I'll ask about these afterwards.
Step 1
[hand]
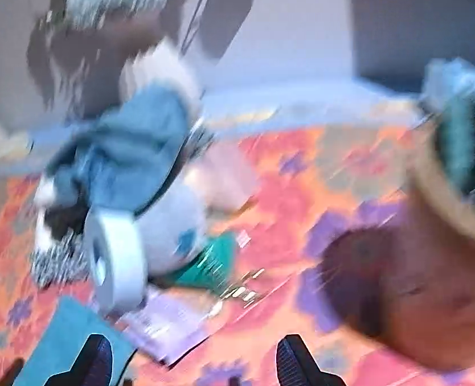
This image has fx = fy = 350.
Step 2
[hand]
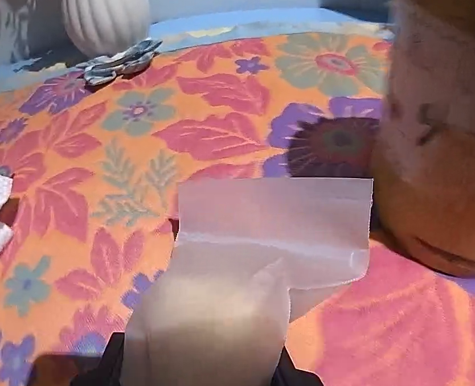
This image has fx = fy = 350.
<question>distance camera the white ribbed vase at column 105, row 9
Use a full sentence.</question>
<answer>The z-distance from the camera to the white ribbed vase at column 105, row 9 is 30.3 centimetres.</answer>
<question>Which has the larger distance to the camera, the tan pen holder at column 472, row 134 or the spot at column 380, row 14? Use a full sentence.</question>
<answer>Of the two, the tan pen holder at column 472, row 134 and the spot at column 380, row 14, the farther is the spot at column 380, row 14.</answer>
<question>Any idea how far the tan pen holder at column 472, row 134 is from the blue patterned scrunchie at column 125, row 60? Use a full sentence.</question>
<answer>The real-world distance between the tan pen holder at column 472, row 134 and the blue patterned scrunchie at column 125, row 60 is approximately 29.2 centimetres.</answer>
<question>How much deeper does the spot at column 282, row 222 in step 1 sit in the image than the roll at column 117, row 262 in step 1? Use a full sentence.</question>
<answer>Taking the roll at column 117, row 262 in step 1 as the reference, the spot at column 282, row 222 in step 1 is farther away by 10.1 centimetres.</answer>
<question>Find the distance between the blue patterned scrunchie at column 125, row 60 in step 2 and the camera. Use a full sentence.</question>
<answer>The camera sees the blue patterned scrunchie at column 125, row 60 in step 2 at a depth of 30.3 centimetres.</answer>
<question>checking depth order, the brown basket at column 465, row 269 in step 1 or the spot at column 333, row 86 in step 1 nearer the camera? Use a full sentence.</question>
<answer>From the camera's viewpoint, the closer of the brown basket at column 465, row 269 in step 1 and the spot at column 333, row 86 in step 1 is the brown basket at column 465, row 269 in step 1.</answer>
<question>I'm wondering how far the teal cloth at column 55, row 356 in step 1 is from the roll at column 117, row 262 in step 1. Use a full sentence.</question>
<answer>The segment joining the roll at column 117, row 262 in step 1 and the teal cloth at column 55, row 356 in step 1 has a length of 12.5 centimetres.</answer>
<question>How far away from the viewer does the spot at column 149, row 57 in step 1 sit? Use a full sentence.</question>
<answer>The depth at the spot at column 149, row 57 in step 1 is 35.9 centimetres.</answer>
